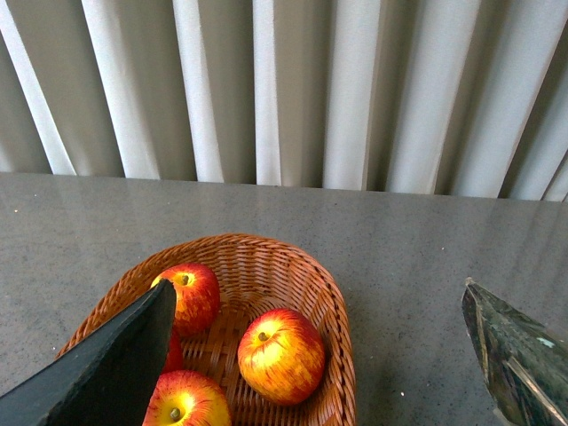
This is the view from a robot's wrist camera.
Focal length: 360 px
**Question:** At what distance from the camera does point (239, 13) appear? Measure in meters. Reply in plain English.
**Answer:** Seen from the camera, point (239, 13) lies at a depth of 0.551 meters.

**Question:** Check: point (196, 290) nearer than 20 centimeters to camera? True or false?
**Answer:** False.

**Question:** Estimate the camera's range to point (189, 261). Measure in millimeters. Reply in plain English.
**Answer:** The depth of point (189, 261) is 405 millimeters.

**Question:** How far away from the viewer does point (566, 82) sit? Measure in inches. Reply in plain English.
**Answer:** Point (566, 82) sits 21.6 inches from the camera.

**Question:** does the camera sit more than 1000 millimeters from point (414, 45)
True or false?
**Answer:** False.

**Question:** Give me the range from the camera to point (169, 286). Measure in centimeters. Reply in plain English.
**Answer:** Point (169, 286) has a depth from the camera of 9.7 centimeters.

